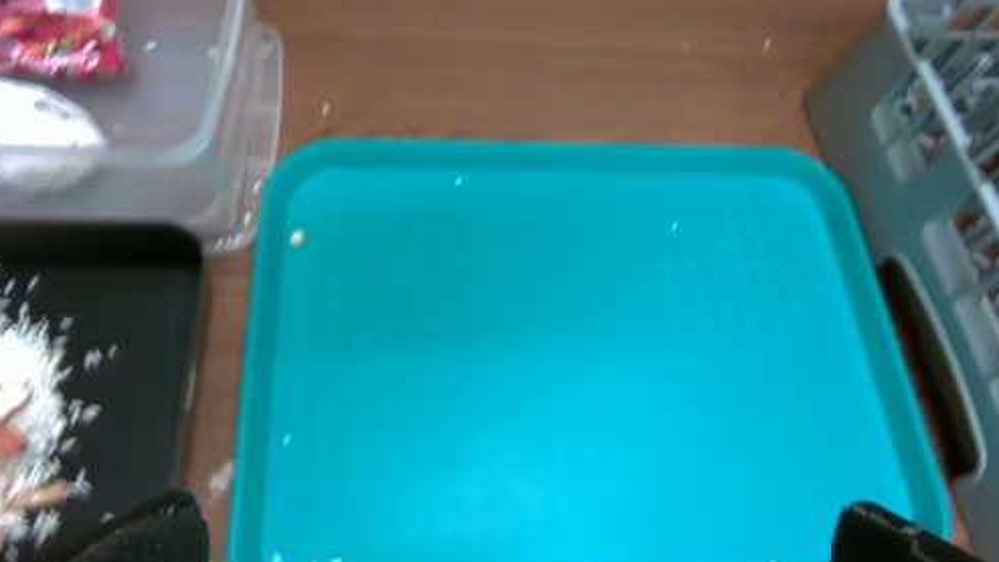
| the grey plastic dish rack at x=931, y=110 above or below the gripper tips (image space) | Above |
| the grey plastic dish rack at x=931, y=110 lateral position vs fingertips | Right 26.2 centimetres |
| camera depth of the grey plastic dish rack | 41.8 centimetres |
